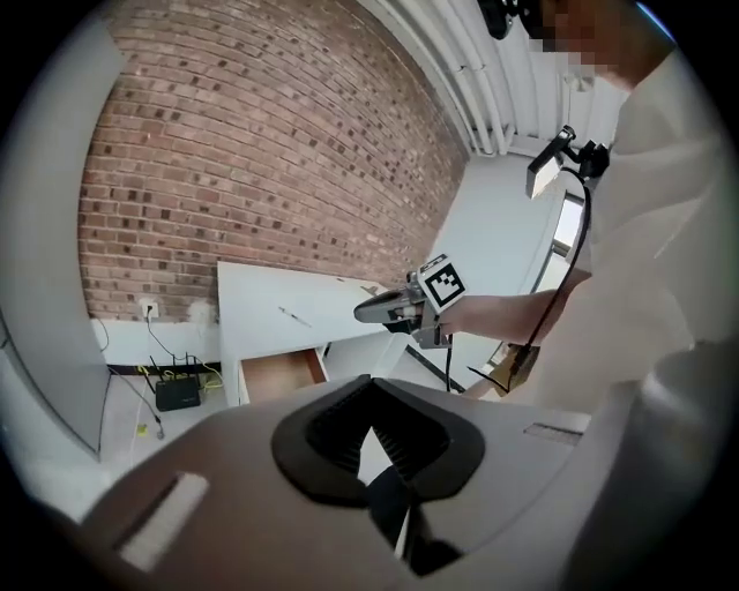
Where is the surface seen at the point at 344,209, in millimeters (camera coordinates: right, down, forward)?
(-161, -543, 1056)

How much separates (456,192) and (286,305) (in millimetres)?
2167

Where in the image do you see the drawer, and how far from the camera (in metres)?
(280, 372), 0.594 metres

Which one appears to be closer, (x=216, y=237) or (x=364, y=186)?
(x=216, y=237)

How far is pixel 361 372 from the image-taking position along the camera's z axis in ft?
4.00

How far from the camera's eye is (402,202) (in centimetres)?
133.8

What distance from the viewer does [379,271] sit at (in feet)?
5.17

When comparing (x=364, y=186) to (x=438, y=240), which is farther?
(x=438, y=240)

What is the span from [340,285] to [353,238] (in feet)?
1.21

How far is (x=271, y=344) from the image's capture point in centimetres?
42.1

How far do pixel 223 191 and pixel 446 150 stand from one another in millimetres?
1863

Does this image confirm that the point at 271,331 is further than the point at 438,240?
No

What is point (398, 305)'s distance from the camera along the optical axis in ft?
0.93

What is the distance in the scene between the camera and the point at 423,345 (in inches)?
11.89

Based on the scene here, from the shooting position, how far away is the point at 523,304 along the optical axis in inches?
9.55

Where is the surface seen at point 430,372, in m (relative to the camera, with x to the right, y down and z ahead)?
(0.737, 0.967, 1.947)

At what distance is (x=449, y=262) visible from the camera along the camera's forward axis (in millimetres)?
247
